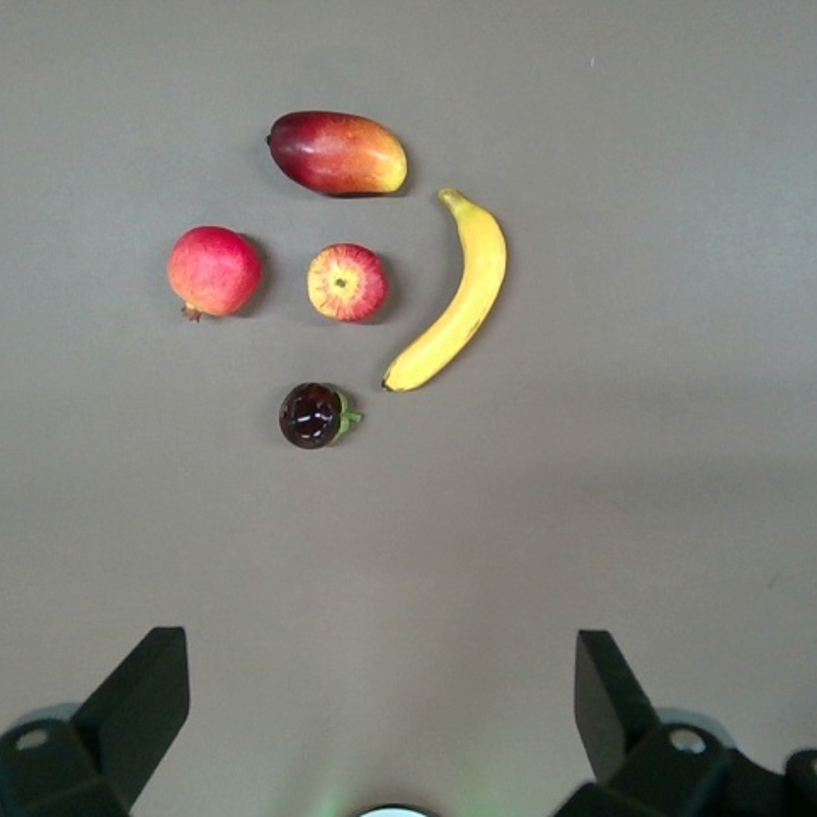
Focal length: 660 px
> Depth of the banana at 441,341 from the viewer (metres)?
around 0.599 metres
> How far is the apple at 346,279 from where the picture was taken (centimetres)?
around 56.6 centimetres
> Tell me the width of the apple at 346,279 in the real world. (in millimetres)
around 67 millimetres
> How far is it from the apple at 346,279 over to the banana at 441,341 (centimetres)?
around 10.2 centimetres
